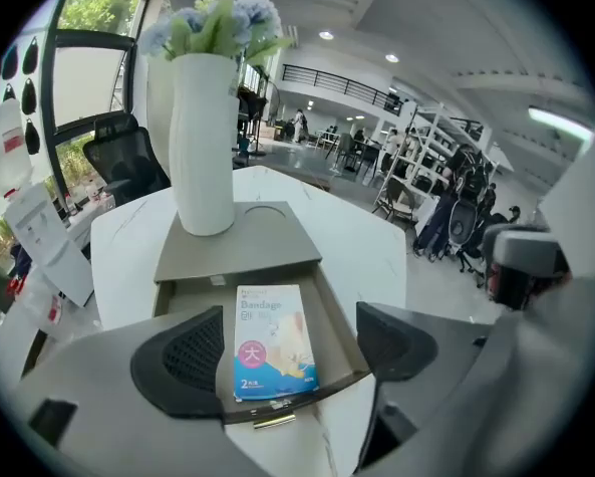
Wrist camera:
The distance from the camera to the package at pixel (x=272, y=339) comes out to 15.5 centimetres.
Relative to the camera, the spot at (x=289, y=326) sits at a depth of 17.1 centimetres.
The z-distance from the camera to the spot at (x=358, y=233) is 41.0 centimetres.
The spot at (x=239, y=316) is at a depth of 16.6 centimetres.
